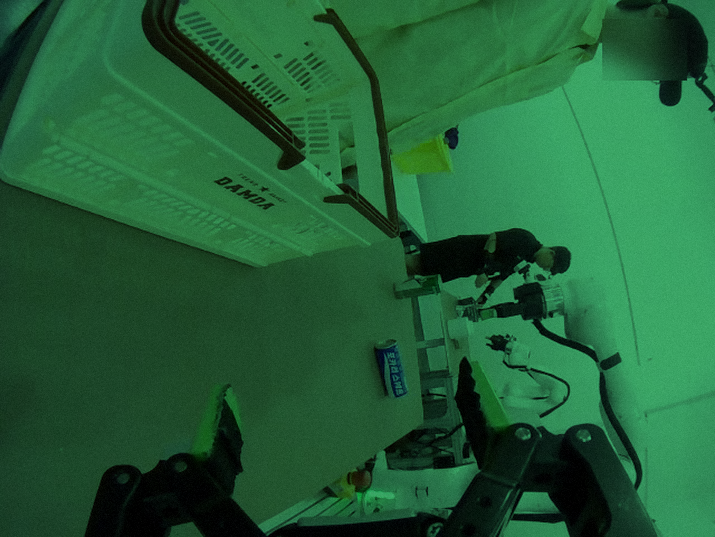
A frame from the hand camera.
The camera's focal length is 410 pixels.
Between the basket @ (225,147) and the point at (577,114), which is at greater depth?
Of the basket @ (225,147) and the point at (577,114), the more distant from the viewpoint is the point at (577,114).
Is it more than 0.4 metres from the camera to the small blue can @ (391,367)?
yes
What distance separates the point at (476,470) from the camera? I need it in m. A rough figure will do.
The estimated depth of the point at (476,470) from the camera is 1.0 metres.
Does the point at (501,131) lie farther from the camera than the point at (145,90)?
yes
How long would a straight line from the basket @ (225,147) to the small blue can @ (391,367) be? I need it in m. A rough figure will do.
The actual distance between the basket @ (225,147) and the small blue can @ (391,367) is close to 0.7 metres.
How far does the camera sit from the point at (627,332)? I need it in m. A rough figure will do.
The point at (627,332) appears at a camera distance of 3.7 metres.
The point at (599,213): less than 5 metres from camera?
yes
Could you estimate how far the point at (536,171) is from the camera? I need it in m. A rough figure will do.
The point at (536,171) has a depth from the camera of 4.4 metres.
